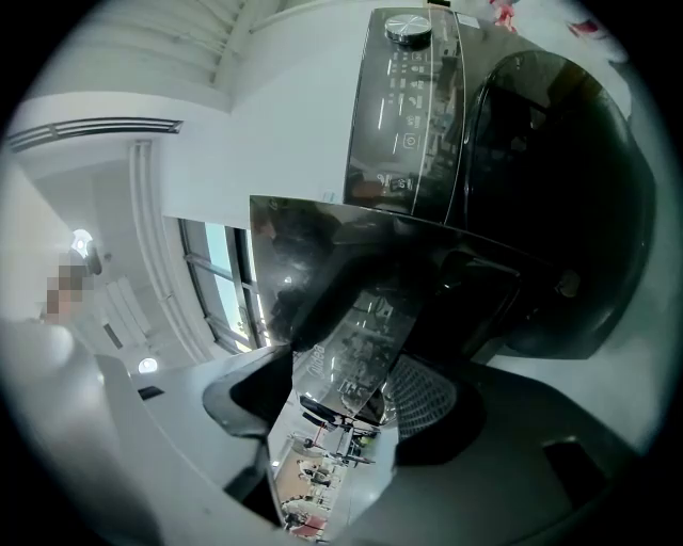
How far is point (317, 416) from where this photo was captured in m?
2.028

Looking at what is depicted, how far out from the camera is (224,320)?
303.6 cm

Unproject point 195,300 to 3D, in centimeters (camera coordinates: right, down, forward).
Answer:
(-345.0, 73.3, 305.7)

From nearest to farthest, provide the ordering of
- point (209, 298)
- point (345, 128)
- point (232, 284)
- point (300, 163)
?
point (345, 128)
point (300, 163)
point (232, 284)
point (209, 298)

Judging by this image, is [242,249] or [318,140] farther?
[242,249]

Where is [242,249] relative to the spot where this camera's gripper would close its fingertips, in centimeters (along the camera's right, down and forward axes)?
(-130.3, -32.9, 185.9)

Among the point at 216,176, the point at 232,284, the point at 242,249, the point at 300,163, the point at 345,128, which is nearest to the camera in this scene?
the point at 345,128

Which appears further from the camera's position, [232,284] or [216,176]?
[232,284]

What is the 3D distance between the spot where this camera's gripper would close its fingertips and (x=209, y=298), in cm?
399.8

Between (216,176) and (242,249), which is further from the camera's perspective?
(242,249)

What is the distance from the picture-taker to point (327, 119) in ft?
2.838

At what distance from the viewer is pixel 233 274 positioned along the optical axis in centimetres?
212.0

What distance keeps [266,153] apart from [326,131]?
1.735 feet

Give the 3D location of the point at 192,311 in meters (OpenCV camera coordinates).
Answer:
(-3.542, 1.018, 3.001)

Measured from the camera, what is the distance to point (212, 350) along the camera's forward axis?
11.983 ft

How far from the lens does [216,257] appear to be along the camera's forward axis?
2271mm

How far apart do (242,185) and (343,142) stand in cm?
97.4

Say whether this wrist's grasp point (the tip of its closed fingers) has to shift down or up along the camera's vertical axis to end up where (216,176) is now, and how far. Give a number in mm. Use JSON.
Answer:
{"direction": "up", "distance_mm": 1024}

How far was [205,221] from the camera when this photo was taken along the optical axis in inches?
62.41

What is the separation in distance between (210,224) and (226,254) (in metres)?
0.538

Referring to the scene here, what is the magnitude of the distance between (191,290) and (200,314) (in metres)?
0.699

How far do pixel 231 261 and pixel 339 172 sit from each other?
6.354 feet

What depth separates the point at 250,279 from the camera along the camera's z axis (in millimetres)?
2202

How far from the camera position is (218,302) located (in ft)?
9.210

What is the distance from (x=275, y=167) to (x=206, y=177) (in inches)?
40.39

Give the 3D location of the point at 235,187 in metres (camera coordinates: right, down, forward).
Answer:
(-0.999, -0.785, 1.278)
